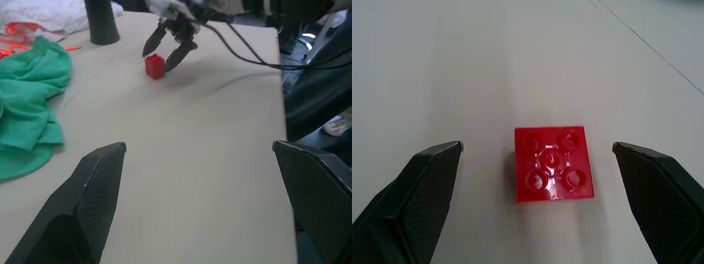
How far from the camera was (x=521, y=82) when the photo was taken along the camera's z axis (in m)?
0.149

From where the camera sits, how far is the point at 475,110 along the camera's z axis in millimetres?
137

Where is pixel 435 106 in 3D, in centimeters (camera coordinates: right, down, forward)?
(-5.6, -1.5, 13.6)

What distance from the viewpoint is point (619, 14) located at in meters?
0.192

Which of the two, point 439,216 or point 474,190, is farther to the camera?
point 474,190

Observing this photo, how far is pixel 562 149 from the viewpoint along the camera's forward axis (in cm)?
9.8

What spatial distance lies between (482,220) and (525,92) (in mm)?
82

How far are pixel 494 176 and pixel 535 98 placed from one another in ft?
0.189

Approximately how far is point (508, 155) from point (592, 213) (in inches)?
2.17

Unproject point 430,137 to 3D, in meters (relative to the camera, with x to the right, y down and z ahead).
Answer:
(-0.055, 0.004, 0.126)

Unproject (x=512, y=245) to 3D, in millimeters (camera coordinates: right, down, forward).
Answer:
(-6, 57, 107)

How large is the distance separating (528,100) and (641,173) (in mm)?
84

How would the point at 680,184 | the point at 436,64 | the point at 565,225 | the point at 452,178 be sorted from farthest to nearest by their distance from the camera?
the point at 436,64
the point at 565,225
the point at 452,178
the point at 680,184

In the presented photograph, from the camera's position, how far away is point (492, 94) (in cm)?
14.3

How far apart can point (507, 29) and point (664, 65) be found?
0.418 ft

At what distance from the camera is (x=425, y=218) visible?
0.211 feet

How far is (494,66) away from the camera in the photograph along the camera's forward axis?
15.3 centimetres

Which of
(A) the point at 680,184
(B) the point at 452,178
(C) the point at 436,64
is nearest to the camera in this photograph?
(A) the point at 680,184

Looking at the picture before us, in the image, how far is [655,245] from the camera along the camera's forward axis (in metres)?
0.069

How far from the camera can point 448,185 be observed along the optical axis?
84 mm

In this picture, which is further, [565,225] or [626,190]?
[565,225]

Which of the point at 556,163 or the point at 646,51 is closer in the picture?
the point at 556,163

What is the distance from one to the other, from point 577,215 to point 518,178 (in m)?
0.044
